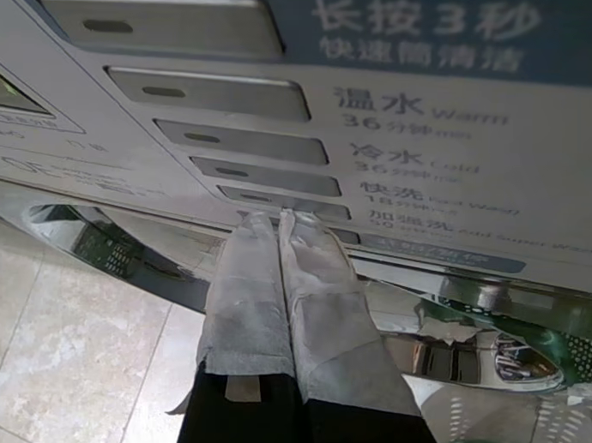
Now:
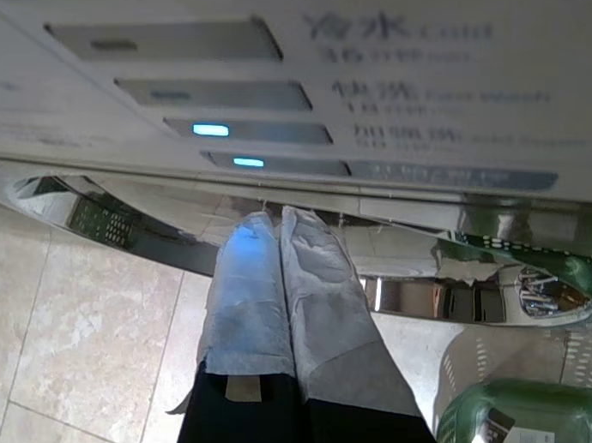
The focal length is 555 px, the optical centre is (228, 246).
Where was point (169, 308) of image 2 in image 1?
[153, 339]
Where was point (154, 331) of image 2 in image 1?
[135, 360]
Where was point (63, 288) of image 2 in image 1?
[49, 308]
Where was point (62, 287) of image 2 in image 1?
[48, 307]
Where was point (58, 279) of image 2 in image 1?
[46, 299]
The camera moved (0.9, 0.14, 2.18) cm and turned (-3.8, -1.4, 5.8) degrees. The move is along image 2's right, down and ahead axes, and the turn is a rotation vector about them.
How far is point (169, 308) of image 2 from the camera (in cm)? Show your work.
Same point in image 1: (153, 339)
Lens distortion: small
With the camera's turn undone = (153, 339) rotated by (3.8, 1.4, -5.8) degrees = (175, 308)
Disparity in x = 175 - 169 = 6 px, too small to triangulate
Depth ≈ 110.9 cm
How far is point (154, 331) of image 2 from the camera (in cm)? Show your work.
Same point in image 1: (135, 360)
Lens distortion: small
With the camera's turn undone = (135, 360) rotated by (3.8, 1.4, -5.8) degrees = (160, 330)
Disparity in x = 160 - 154 = 6 px, too small to triangulate
Depth ≈ 111.4 cm
